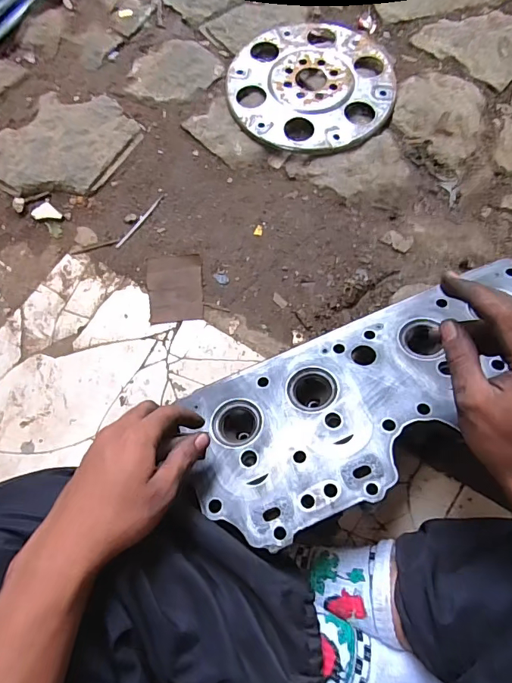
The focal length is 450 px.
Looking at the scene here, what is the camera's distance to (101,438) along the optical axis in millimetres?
346

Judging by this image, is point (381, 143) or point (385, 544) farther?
point (381, 143)

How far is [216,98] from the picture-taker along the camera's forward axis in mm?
710

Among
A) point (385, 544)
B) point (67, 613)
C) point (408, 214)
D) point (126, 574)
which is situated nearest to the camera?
point (67, 613)

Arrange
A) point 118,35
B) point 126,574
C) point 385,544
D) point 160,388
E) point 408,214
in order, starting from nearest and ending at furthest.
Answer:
point 126,574, point 385,544, point 160,388, point 408,214, point 118,35

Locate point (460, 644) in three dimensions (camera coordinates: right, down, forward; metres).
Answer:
(0.162, 0.240, 0.353)

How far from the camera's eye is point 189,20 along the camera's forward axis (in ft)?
2.459

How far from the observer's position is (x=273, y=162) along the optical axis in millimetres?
679

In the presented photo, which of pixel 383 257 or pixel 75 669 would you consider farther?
pixel 383 257

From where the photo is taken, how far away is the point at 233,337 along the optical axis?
1.962ft

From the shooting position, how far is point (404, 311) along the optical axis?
48.1 cm

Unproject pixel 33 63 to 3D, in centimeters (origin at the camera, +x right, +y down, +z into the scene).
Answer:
(-36.3, -45.3, 72.8)

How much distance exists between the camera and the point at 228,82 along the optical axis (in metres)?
0.705

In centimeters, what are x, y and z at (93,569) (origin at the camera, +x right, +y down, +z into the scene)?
(-10.8, 15.2, 29.6)

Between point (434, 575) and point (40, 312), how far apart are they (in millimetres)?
560

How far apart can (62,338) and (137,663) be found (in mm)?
407

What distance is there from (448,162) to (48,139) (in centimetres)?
60.0

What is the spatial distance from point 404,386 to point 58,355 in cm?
43.8

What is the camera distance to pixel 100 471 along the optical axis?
325mm

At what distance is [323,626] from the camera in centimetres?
41.0

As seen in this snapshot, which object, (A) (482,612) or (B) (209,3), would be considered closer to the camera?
(A) (482,612)

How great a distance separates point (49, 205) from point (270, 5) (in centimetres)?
51.2

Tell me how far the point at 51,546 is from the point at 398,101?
742mm
